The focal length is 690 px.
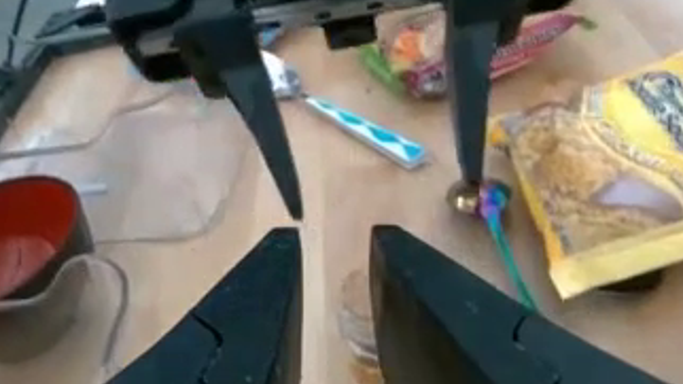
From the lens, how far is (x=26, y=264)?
0.383 m

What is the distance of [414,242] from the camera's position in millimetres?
101

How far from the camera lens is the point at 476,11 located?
0.240 m

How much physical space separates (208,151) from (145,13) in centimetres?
26.6

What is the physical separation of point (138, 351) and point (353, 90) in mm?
257

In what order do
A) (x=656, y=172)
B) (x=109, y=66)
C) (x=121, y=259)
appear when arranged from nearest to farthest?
(x=656, y=172)
(x=121, y=259)
(x=109, y=66)

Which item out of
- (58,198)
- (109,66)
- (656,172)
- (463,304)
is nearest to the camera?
(463,304)

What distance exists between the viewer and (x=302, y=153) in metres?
0.474

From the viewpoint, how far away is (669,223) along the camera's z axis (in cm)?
31.7

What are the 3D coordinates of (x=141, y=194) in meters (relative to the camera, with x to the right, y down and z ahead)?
(-0.142, 0.002, 0.474)

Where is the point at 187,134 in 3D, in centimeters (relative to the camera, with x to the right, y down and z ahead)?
(-12.0, -4.4, 52.3)

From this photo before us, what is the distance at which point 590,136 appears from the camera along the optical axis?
1.184ft

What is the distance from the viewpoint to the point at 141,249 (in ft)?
1.404

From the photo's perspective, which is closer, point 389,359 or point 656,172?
point 389,359

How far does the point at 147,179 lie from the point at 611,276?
311 millimetres

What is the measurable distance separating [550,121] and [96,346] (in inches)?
10.86

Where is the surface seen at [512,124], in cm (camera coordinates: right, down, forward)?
(9.7, -4.0, 40.6)

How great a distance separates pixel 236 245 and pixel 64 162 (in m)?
0.200

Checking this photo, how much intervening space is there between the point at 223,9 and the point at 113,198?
0.275 m

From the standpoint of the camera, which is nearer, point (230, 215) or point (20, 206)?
point (20, 206)

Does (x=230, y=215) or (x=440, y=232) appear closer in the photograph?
(x=440, y=232)

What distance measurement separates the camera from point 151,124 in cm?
54.7

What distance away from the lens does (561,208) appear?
33.6 centimetres
